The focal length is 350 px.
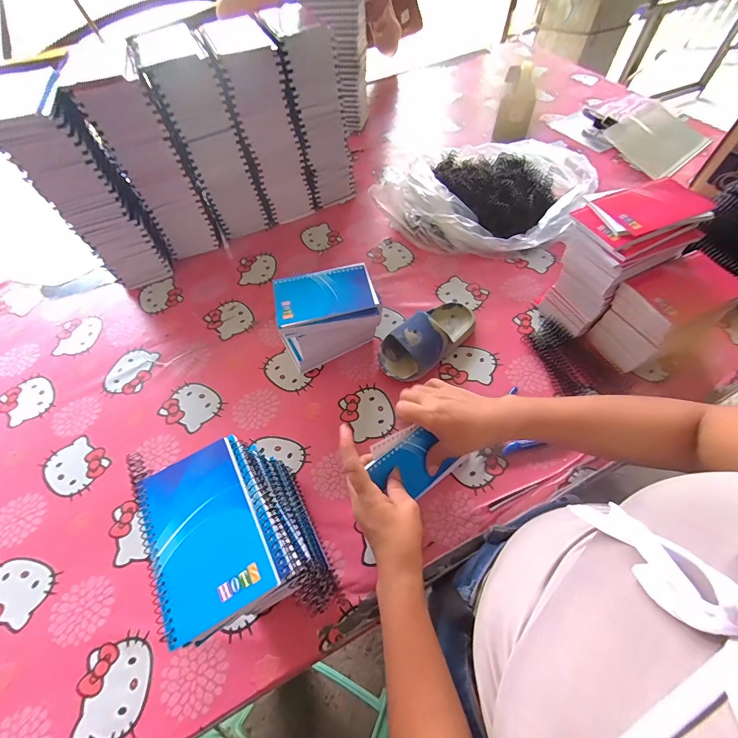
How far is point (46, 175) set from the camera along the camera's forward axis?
481mm

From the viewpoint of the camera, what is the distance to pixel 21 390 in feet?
1.813

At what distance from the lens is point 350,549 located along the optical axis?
417 mm

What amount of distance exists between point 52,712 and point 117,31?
1.731m

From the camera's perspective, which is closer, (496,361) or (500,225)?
(496,361)

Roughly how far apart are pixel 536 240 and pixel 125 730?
83.2 cm

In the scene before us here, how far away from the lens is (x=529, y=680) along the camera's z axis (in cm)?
20.5

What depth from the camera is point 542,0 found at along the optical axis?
1.935m

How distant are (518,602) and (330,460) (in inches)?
10.41

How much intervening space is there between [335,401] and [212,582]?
28.9 cm

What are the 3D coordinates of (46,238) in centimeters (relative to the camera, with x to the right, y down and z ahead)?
(-67.6, -27.3, 73.6)

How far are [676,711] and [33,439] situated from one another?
71.1 centimetres

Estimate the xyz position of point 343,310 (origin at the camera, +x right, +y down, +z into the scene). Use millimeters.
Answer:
(-34, -77, 464)

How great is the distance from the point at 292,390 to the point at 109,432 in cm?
26.9

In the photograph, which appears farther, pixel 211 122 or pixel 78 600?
pixel 211 122

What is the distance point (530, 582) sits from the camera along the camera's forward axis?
11.29 inches

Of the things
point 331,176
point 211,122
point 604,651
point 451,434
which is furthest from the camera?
point 331,176

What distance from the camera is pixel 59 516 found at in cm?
45.1

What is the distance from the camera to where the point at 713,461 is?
322 mm

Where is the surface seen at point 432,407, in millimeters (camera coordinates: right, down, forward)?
(71, 43, 391)

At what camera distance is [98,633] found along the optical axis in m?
0.384

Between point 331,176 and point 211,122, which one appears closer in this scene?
point 211,122

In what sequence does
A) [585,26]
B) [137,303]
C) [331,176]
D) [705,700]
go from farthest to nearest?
[585,26]
[331,176]
[137,303]
[705,700]
